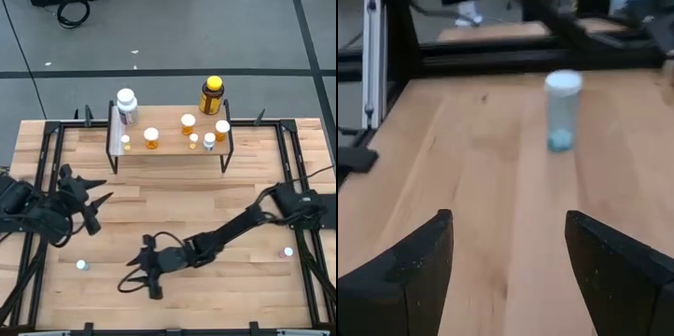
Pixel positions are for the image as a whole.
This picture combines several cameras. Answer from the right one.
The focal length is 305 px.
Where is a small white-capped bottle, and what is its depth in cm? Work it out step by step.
Position in the image: (563, 110)
Opposite edges: (563, 70), (563, 150)
Span in the image = 150 - 70 = 80 px
Real span: about 6.5 cm
Depth = focal length * real span / span in the image = 305 * 6.5 / 80 = 24.8 cm
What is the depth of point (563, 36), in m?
0.342
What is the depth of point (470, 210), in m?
0.222
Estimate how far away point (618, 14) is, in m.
0.455
